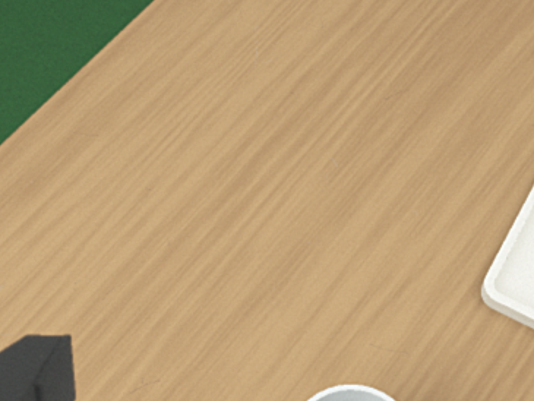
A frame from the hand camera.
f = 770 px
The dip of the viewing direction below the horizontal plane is 61°.
